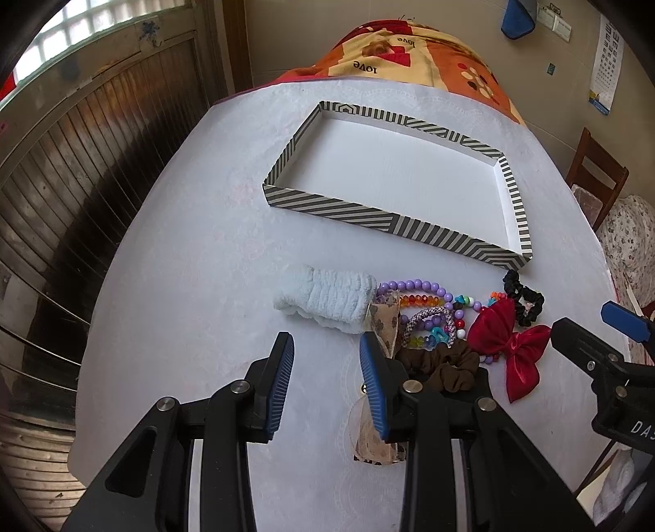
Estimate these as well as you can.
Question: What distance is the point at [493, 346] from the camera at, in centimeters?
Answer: 19.2 centimeters

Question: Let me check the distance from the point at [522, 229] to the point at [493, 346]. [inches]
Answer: 6.8 inches

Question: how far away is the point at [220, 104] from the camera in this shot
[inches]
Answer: 16.4 inches

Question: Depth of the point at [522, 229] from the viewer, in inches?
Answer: 10.0 inches

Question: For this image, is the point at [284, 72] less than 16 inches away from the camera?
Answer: No

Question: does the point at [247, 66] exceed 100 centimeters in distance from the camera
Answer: No

